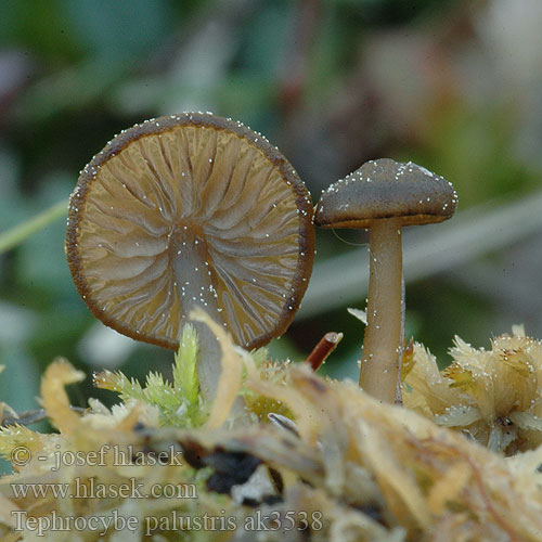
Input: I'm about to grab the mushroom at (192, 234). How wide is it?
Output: 18 mm.
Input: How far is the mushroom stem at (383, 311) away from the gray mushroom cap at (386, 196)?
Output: 10 mm.
